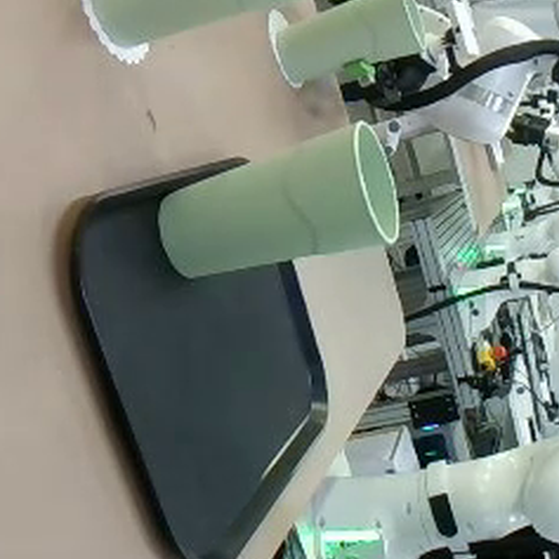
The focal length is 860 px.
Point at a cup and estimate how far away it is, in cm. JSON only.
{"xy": [312, 199], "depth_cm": 55.2}
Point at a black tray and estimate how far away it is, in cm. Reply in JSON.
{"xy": [211, 369], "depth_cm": 63.3}
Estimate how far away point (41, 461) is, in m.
0.433
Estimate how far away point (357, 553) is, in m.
1.096
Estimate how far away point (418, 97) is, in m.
1.051
